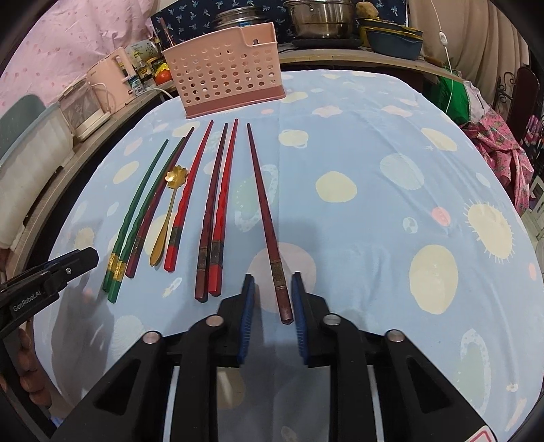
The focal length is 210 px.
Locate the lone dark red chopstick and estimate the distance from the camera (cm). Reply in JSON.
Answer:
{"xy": [264, 211], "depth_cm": 16.3}

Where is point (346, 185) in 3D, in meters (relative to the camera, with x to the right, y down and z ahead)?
(0.061, -0.035, 0.165)

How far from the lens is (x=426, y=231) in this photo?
0.127 m

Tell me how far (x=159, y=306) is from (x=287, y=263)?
0.099 m

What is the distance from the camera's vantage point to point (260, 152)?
0.211 meters

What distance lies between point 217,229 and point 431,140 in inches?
10.26

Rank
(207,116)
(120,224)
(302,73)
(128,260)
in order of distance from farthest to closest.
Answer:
(302,73) → (207,116) → (120,224) → (128,260)

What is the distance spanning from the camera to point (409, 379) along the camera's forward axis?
0.039m

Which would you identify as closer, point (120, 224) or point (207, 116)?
point (120, 224)

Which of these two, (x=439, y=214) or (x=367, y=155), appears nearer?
(x=439, y=214)

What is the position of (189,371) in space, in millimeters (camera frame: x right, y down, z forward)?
(-25, 43, 49)

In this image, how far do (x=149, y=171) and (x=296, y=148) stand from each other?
190mm

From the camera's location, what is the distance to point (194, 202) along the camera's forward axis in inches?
7.34

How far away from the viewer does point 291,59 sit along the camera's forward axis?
0.486 meters

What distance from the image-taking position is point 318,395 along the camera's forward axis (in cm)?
8.5

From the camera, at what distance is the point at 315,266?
131 millimetres

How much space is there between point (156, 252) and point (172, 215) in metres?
0.041

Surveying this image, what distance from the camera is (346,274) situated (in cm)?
12.4
